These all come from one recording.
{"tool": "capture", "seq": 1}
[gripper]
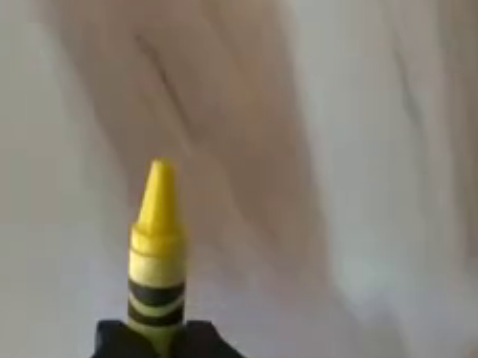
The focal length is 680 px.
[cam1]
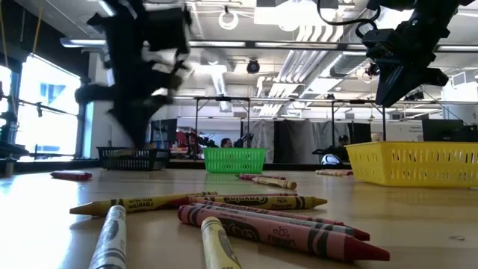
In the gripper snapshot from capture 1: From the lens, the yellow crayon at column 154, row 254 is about 9.2 cm away.
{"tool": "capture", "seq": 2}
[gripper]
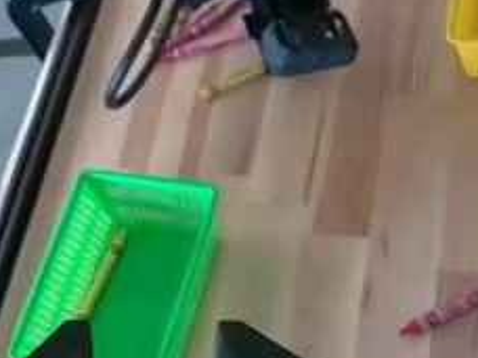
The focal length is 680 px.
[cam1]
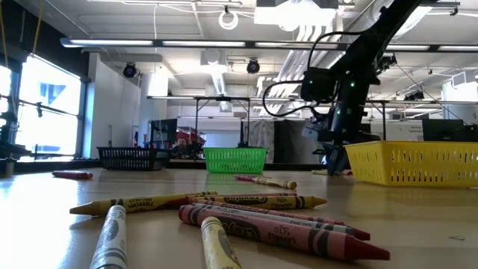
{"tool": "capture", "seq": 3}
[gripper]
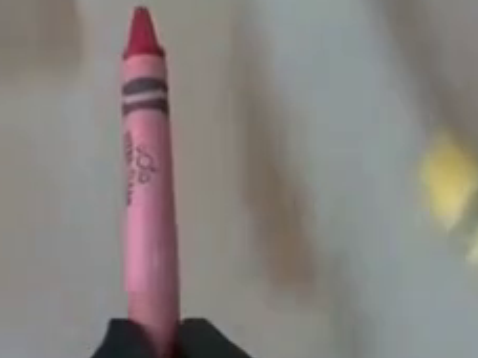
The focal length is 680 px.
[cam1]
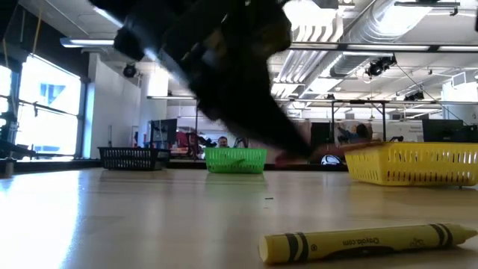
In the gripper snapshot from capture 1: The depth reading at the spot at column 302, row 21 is 14.0 cm.
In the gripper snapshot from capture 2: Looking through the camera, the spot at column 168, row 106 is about 58.9 cm away.
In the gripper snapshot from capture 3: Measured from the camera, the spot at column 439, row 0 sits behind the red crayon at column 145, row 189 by 10.8 cm.
